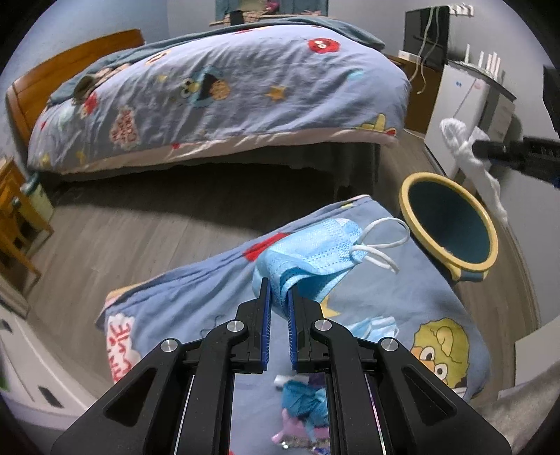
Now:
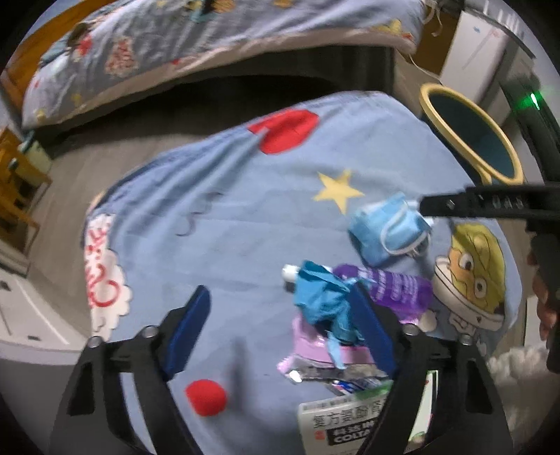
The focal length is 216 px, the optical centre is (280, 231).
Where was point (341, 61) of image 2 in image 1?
[329, 152]
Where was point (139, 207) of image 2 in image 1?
[157, 318]
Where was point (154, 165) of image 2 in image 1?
[165, 279]
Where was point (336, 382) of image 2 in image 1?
[314, 448]
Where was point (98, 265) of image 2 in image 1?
[125, 361]
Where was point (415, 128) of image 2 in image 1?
[392, 235]
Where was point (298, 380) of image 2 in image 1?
[286, 447]
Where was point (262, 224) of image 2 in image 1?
hidden
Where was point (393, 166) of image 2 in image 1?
[367, 283]
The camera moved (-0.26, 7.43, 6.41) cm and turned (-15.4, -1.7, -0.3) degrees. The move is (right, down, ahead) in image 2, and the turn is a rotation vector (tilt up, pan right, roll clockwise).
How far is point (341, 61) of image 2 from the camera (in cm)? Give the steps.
Match in image 1: (329, 152)
Lens distortion: too large to triangulate
Estimated depth ≈ 38.6 cm
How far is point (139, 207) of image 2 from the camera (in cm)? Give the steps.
Match in image 1: (157, 318)
Lens distortion: too large to triangulate
Estimated depth ≈ 20.0 cm
